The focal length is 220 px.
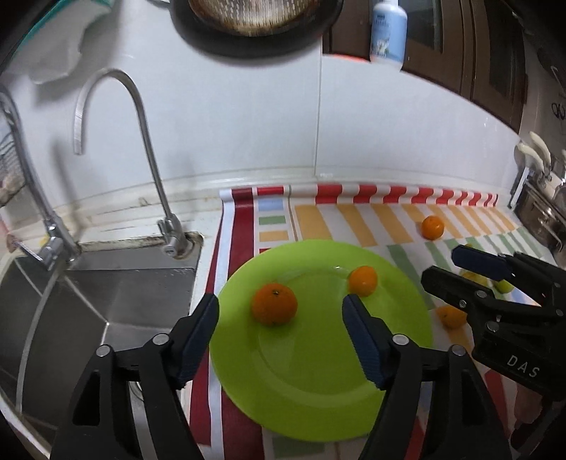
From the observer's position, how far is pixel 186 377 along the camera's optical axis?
0.065 metres

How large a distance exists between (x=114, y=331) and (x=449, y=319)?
1.331 ft

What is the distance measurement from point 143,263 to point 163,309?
99 mm

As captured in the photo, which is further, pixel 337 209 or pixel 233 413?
pixel 337 209

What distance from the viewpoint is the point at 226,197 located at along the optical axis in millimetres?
333

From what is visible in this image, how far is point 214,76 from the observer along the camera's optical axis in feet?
0.743

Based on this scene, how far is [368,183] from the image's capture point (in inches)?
13.68

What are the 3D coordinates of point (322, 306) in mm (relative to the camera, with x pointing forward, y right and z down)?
(215, 43, 68)

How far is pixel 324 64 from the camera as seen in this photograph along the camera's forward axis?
22.7cm

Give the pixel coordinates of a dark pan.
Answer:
[255,25]

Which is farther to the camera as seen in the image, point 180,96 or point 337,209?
point 337,209

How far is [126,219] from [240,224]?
9.28 inches

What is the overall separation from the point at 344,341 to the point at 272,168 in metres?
0.271

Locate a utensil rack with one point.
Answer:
(541,197)

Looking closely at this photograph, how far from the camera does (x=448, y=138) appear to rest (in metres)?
0.304

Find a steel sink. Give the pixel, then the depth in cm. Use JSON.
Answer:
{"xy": [105, 301], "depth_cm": 23.5}

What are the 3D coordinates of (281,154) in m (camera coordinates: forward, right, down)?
(0.323, 0.002, -0.134)

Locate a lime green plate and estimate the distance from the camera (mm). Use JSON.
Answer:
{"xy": [301, 389], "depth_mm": 151}

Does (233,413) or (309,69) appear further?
(309,69)

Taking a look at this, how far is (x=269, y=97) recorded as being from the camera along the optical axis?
0.847ft

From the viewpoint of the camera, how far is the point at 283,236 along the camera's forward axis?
12.00 inches
